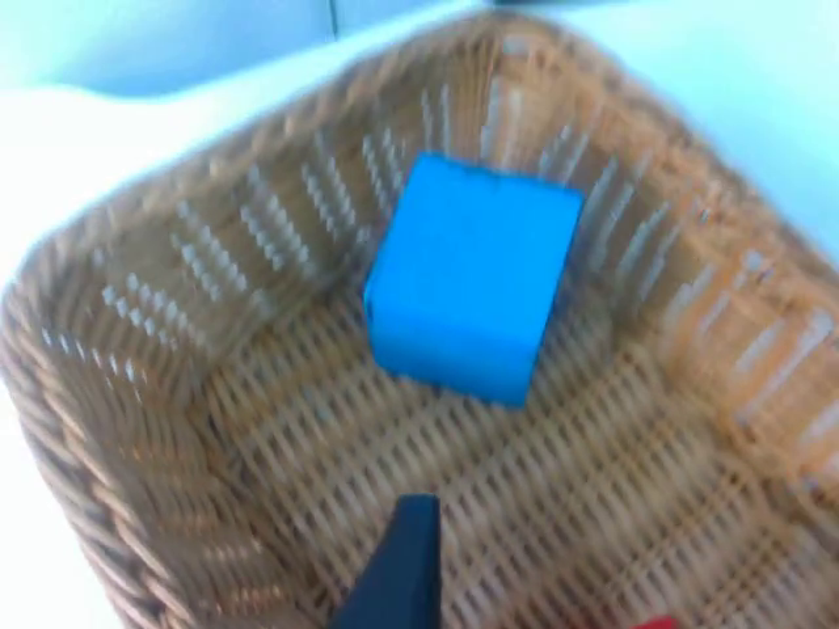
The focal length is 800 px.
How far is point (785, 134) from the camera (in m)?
0.315
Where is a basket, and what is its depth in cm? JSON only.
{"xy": [226, 444], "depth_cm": 25.1}
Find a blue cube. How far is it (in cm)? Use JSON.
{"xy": [469, 261], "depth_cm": 21.8}
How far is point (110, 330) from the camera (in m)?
0.232
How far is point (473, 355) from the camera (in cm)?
22.4
